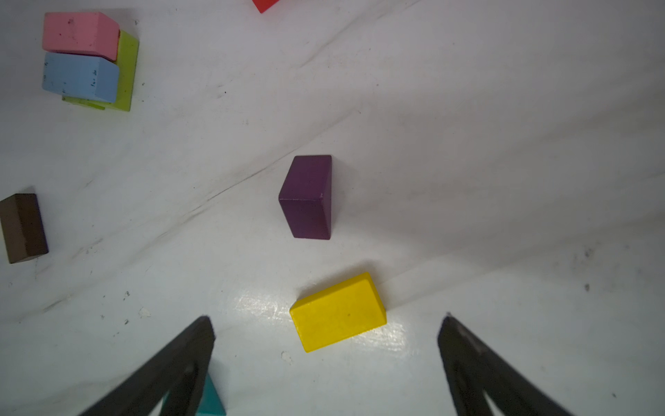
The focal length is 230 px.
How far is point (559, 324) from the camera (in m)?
0.140
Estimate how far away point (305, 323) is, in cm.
16.0
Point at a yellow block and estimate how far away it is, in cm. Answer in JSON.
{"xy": [338, 311], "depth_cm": 15.5}
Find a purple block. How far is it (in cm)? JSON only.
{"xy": [306, 198], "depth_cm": 14.4}
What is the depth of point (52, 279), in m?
0.238
